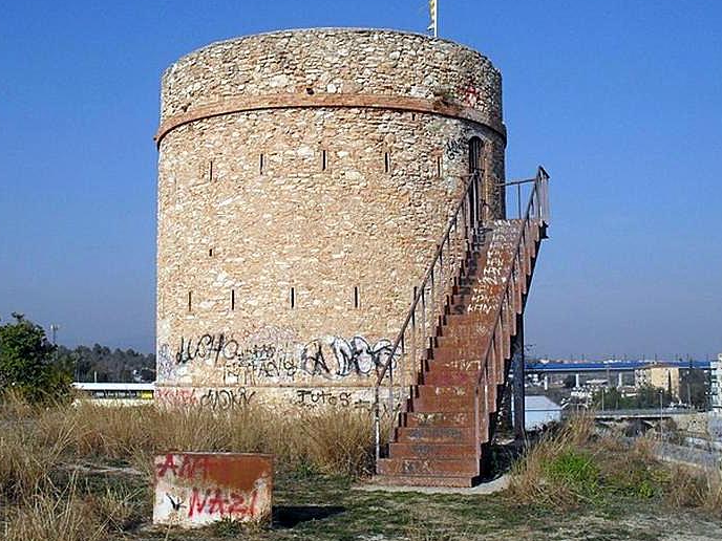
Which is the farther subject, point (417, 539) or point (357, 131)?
point (357, 131)

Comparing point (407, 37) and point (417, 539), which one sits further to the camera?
point (407, 37)

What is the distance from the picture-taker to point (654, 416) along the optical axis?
35.9 metres

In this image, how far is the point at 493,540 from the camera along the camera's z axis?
775cm

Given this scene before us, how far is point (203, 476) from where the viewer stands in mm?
8059

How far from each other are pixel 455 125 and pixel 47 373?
15.2m

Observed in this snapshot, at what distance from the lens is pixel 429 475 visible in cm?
1107

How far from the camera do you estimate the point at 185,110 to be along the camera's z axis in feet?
57.6

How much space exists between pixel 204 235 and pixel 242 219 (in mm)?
925

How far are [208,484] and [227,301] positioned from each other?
865 centimetres

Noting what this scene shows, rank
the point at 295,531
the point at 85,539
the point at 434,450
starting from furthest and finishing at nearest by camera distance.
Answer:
1. the point at 434,450
2. the point at 295,531
3. the point at 85,539

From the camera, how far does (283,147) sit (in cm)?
1645

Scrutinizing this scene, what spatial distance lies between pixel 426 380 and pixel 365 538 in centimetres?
529

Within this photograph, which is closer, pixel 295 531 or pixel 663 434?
pixel 295 531

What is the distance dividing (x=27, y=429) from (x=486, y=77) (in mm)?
10725

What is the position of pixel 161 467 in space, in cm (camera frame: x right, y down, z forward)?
(-176, 173, 808)

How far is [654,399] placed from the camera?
235ft

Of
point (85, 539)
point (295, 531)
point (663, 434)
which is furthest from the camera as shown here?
point (663, 434)

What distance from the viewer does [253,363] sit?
16264 mm

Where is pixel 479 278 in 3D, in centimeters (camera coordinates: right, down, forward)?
(195, 13, 1509)

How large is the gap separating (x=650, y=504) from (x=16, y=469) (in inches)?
259

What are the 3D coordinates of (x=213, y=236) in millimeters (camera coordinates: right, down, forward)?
(-2697, -625, 16780)

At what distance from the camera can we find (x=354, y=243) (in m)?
16.2
